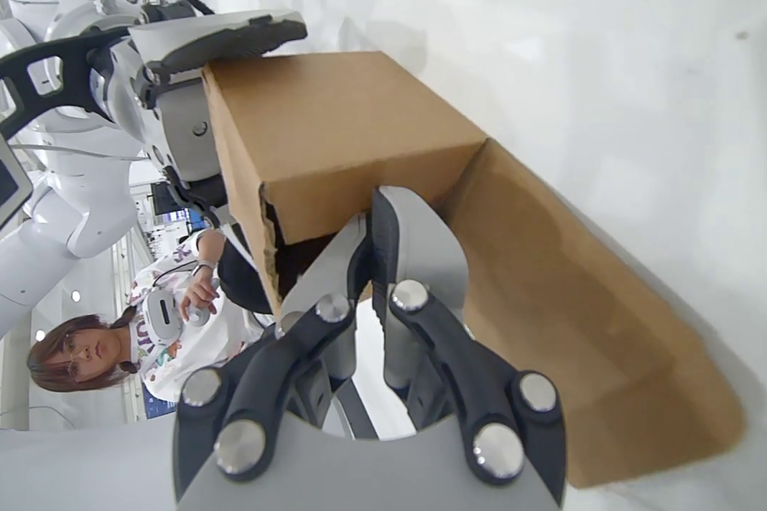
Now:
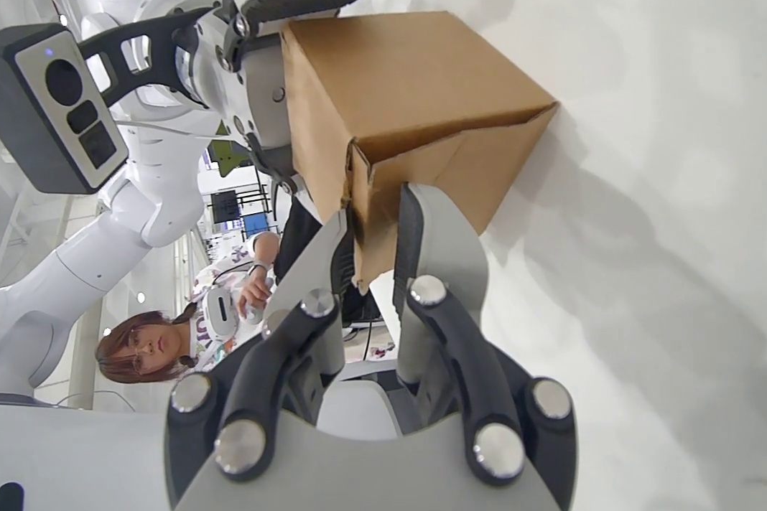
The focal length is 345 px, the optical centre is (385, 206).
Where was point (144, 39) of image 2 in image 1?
[55, 59]
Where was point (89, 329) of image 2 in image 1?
[19, 333]
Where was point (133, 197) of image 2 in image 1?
[57, 205]
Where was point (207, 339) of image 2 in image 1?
[149, 343]
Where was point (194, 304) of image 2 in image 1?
[134, 308]
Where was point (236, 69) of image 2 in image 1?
[151, 106]
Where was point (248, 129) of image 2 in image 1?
[166, 162]
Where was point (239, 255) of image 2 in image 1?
[181, 254]
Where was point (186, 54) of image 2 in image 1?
[101, 78]
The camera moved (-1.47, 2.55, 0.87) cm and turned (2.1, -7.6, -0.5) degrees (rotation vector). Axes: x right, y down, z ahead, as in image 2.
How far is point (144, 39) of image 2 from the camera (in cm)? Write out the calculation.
In image 1: (55, 59)
Lens distortion: too large to triangulate
Depth ~ 20.7 cm
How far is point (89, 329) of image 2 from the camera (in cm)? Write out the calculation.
In image 1: (19, 333)
Lens distortion: too large to triangulate
Depth ~ 395.3 cm
